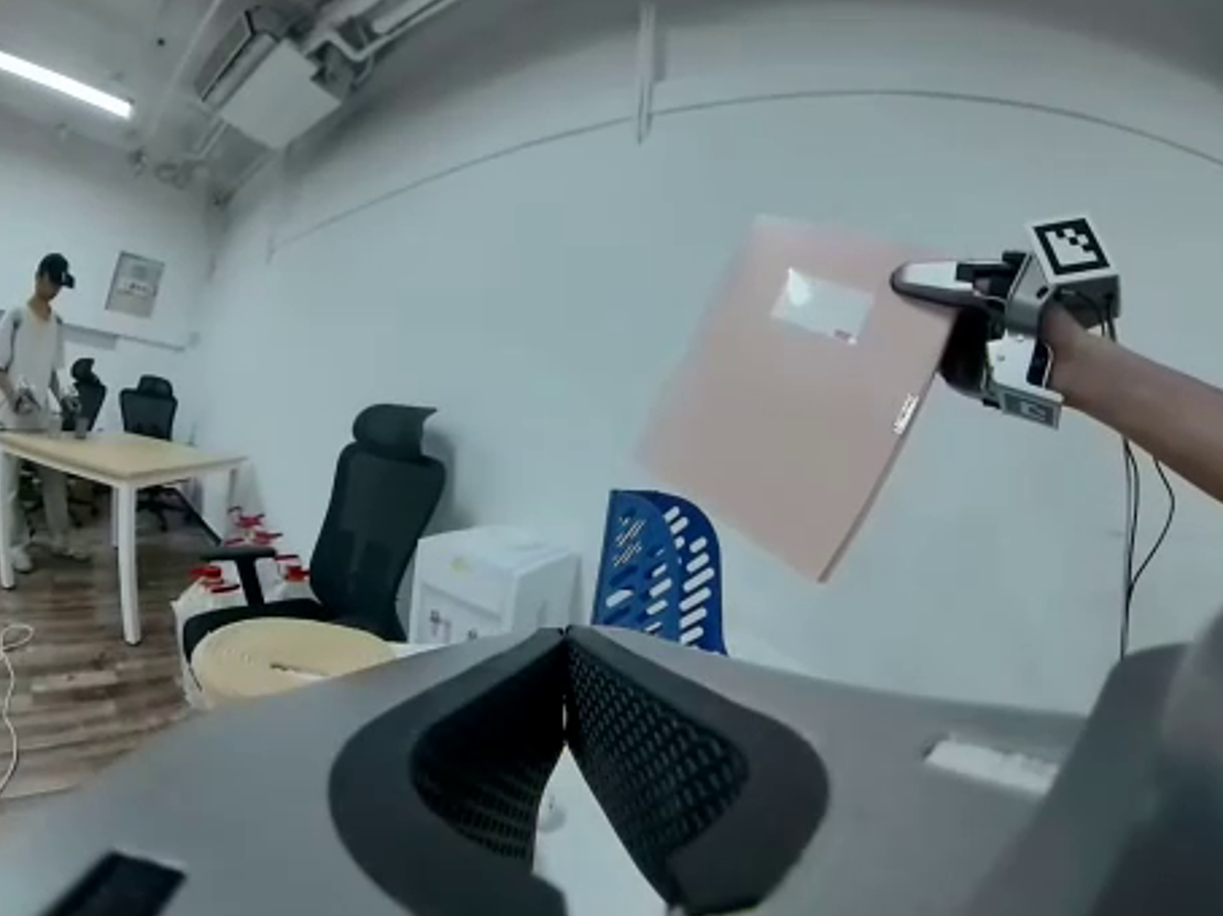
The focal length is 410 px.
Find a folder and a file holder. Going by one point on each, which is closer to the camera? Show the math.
Folder: pixel (801, 391), depth ≈ 35.5 cm
File holder: pixel (658, 569), depth ≈ 44.8 cm
Compare the depths: 35.5 < 44.8
Answer: folder
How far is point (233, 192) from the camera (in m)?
3.170
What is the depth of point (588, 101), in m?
1.224
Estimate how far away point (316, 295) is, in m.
1.956
